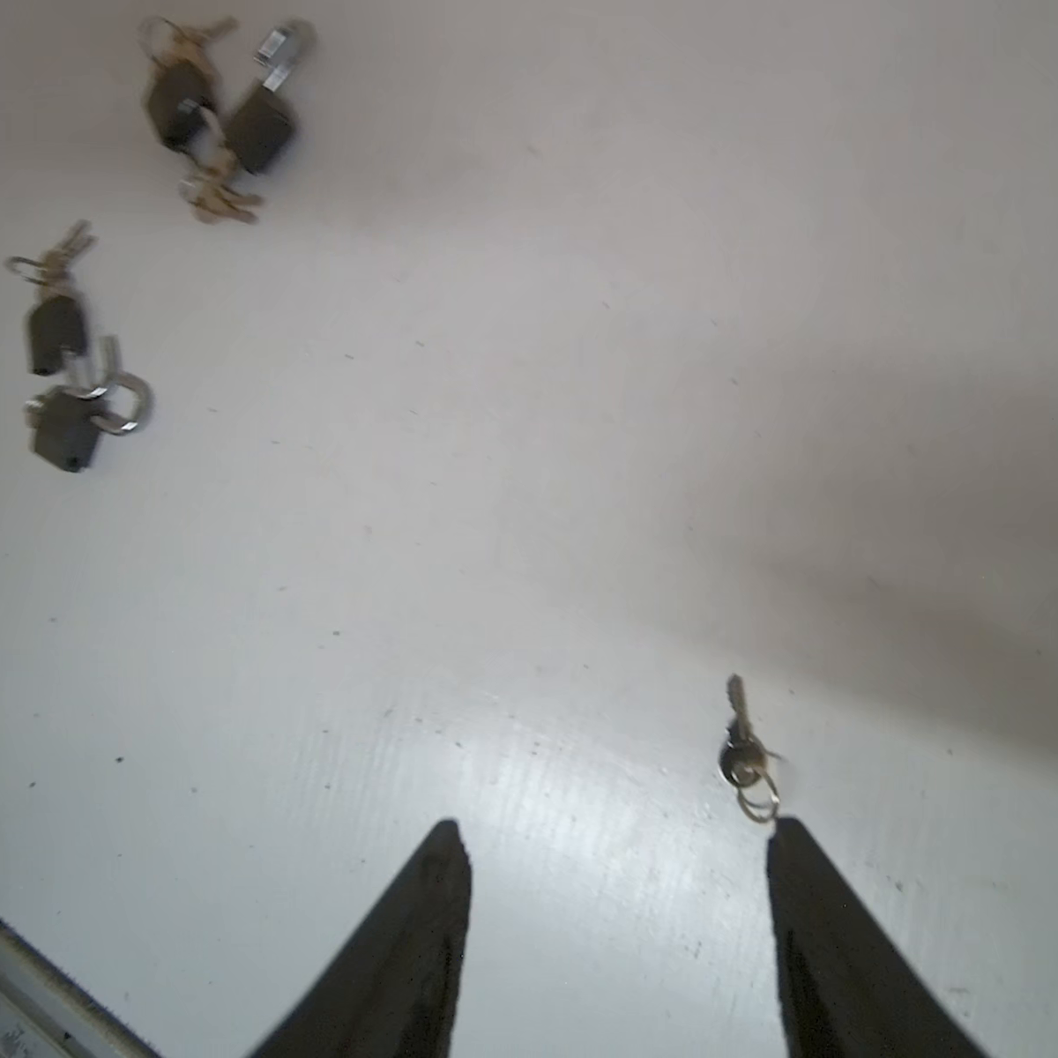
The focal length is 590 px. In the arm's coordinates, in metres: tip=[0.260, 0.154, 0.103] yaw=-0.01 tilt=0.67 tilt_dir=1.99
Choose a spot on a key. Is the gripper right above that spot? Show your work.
Key: pixel (746, 750)
Going straight down, the gripper lands at: (711, 726)
Error right in the image: about 0.011 m
Error up in the image: about -0.006 m
Image right, in the arm's axes = (cos(yaw), sin(yaw)) = (cos(-0.01), sin(-0.01)) = (1.000, -0.010)
Image up, in the arm's axes = (-sin(yaw), cos(yaw)) = (0.010, 1.000)
Move = error right * image right + error up * image up = 0.011 * (1.000, -0.010) + (-0.006) * (0.010, 1.000) = (0.011, -0.006) m
Goal = tip + move = (0.260, 0.154) + (0.011, -0.006) = (0.271, 0.148) m
Length of the move = sqrt(0.011^2 + (-0.006)^2) = 0.013 m
Lined up (within 0.02 m)? 0.013 < 0.02, so yes
